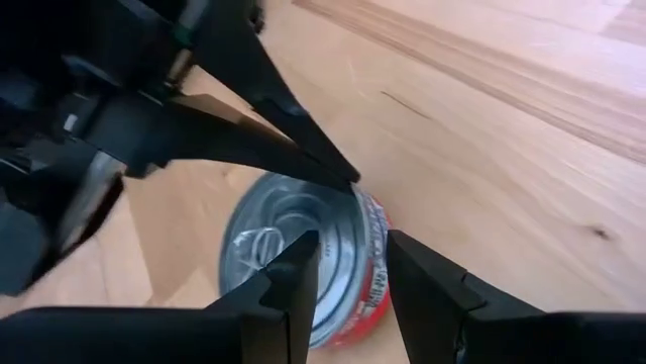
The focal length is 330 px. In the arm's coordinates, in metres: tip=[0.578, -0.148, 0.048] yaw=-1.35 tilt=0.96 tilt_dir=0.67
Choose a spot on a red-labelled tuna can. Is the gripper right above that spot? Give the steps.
Red-labelled tuna can: pixel (341, 245)
Spot straight below the gripper: (372, 251)
Error right in the image ≈ -0.011 m
Error up in the image ≈ 0.004 m
Image right, in the arm's axes = (cos(yaw), sin(yaw)) = (cos(-1.35), sin(-1.35)) = (0.219, -0.976)
Image up, in the arm's axes = (-sin(yaw), cos(yaw)) = (0.976, 0.219)
Move = error right · image right + error up · image up = -0.011 · (0.219, -0.976) + 0.004 · (0.976, 0.219) = (0.001, 0.012) m
Target = tip + move = (0.578, -0.148) + (0.001, 0.012) = (0.579, -0.136) m
Length of the move = √(0.001² + 0.012²) = 0.012 m
Lined up (within 0.02 m)? 0.012 < 0.02, so yes
